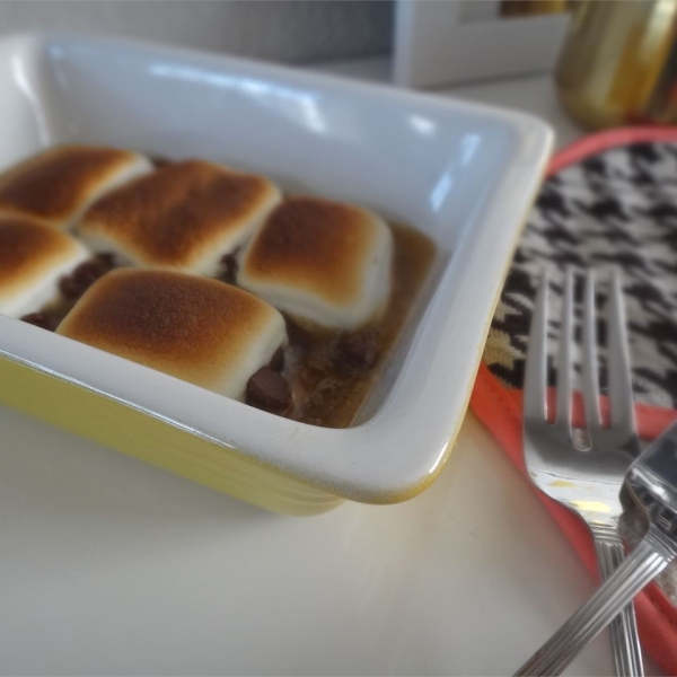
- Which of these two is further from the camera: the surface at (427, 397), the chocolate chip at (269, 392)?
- the chocolate chip at (269, 392)
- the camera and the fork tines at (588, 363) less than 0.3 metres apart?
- yep
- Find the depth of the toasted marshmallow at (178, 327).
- 17.1 centimetres
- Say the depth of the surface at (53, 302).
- 19.0 centimetres
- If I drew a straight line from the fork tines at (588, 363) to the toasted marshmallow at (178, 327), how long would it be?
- 8.3 centimetres
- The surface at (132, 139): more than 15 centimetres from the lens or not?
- yep
